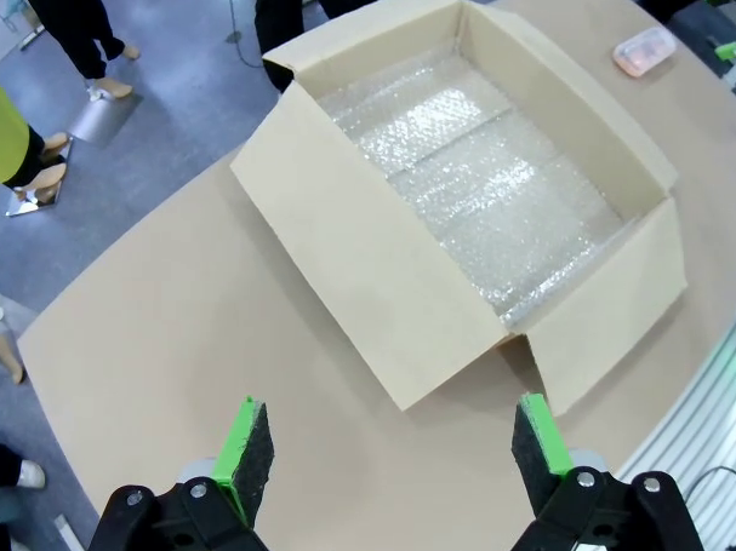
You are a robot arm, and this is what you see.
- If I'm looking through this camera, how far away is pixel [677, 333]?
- 44.8 cm
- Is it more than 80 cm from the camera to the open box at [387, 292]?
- No
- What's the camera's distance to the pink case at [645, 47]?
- 57.6 cm
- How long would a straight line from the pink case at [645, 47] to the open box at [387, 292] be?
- 63.8 cm
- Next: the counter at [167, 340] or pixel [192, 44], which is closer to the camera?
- The counter at [167, 340]
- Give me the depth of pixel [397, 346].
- 40.0 cm
